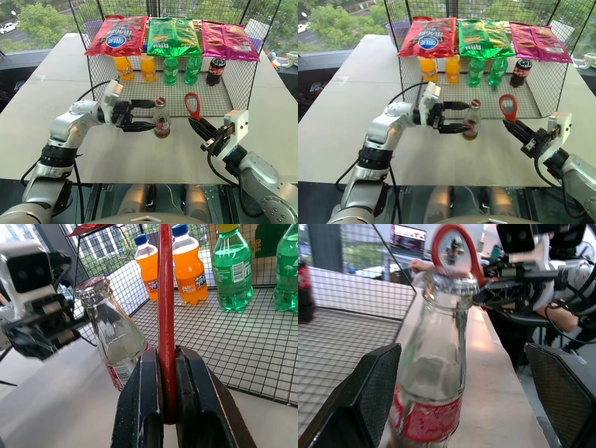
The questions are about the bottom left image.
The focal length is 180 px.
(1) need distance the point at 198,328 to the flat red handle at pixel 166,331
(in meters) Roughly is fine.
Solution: 0.27 m
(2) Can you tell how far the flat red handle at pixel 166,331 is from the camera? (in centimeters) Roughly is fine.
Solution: Maybe 8 cm.
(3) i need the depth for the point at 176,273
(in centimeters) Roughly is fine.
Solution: Estimated at 37 cm.
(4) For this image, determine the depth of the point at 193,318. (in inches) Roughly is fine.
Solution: The camera is 14 in from the point at 193,318.
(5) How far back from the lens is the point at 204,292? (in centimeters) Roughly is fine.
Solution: Close to 38 cm.
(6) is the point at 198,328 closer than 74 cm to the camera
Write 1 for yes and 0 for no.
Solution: 1
